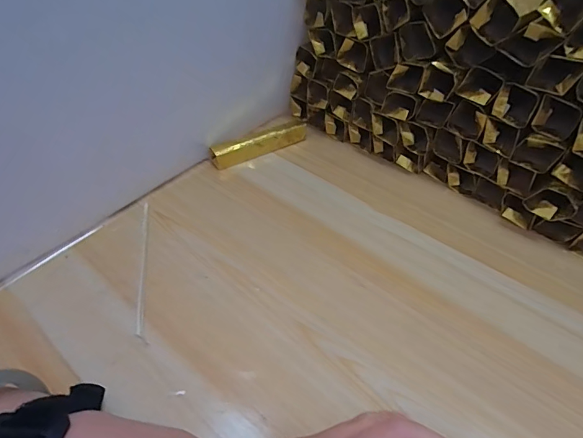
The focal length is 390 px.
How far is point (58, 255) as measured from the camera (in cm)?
31.7

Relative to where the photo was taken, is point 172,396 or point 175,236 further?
point 175,236

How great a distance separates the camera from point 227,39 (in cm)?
52.7

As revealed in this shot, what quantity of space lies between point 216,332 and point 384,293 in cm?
12.9

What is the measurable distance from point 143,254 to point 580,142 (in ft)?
1.142

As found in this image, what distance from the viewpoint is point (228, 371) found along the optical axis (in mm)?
252

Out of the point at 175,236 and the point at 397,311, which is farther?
the point at 175,236

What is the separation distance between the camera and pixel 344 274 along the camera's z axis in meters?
0.307

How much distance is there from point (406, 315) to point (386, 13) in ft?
0.837

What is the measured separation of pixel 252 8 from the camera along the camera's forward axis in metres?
0.541

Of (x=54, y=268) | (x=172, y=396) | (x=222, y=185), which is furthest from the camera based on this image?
(x=222, y=185)

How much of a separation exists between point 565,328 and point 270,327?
0.214 metres

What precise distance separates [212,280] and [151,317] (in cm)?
5.2

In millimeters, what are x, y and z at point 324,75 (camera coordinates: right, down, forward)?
(36, -156, 423)

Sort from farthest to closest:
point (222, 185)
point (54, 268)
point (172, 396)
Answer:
point (222, 185), point (54, 268), point (172, 396)

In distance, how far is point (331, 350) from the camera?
265mm

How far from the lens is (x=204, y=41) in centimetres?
49.9

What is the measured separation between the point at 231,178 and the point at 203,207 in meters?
0.051

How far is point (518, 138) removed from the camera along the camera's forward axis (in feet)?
1.046

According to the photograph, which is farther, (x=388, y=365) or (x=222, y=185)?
(x=222, y=185)

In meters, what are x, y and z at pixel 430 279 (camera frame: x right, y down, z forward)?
(0.110, 0.048, 0.309)

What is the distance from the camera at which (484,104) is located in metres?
0.325

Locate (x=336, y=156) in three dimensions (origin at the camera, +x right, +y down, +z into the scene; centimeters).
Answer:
(5.0, -7.0, 43.2)
